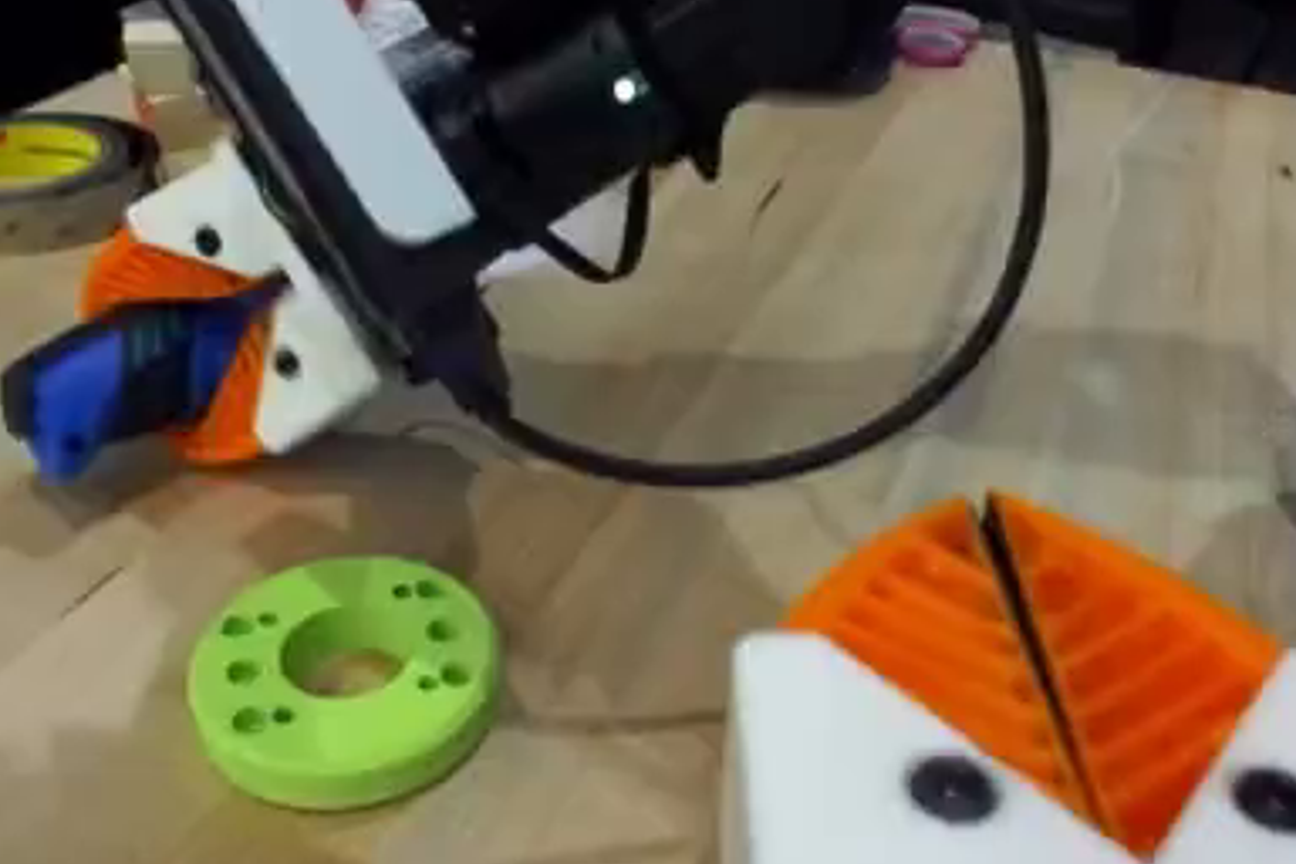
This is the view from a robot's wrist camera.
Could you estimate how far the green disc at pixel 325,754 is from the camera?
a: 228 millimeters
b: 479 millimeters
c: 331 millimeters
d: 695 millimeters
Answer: c: 331 millimeters
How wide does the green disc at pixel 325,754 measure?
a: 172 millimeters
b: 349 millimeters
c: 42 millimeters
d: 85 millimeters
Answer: d: 85 millimeters
